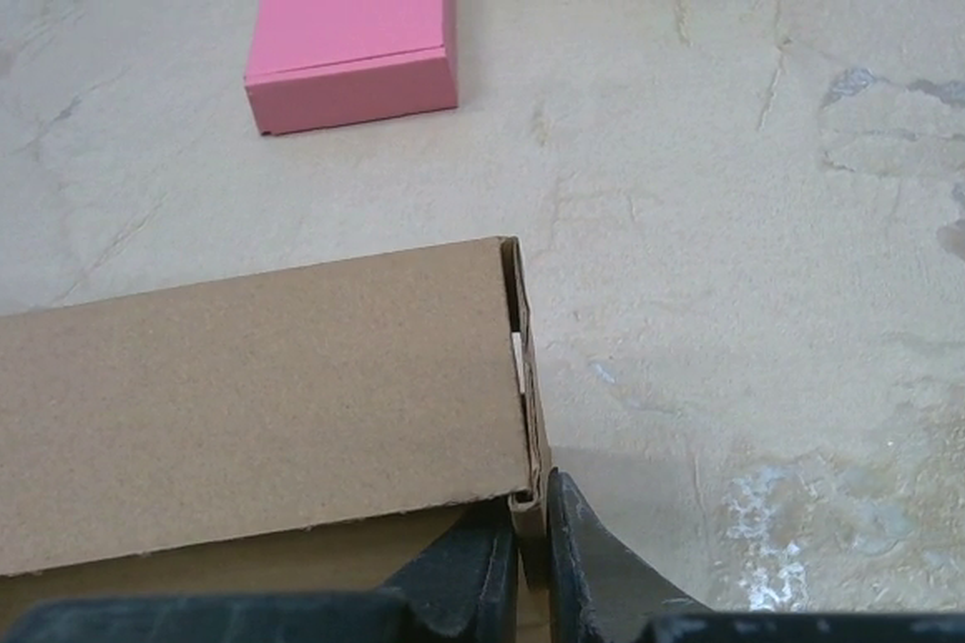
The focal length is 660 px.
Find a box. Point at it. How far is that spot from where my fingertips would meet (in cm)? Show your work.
Where the fingertips would meet: at (531, 487), depth ~ 14.9 cm
Box: at (331, 62), depth ~ 25.2 cm
Forward = object depth - fingertip depth = 25.2 - 14.9 = 10.3 cm
Right of the fingertips ~ -7.9 cm
Down from the fingertips ~ -15.3 cm
Total distance = sqrt(forward**2 + right**2 + down**2) = sqrt(10.3**2 + (-7.9)**2 + (-15.3)**2) = 20.1 cm
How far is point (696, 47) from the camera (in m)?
0.270
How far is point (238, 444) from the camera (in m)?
0.101
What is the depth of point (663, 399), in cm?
19.8
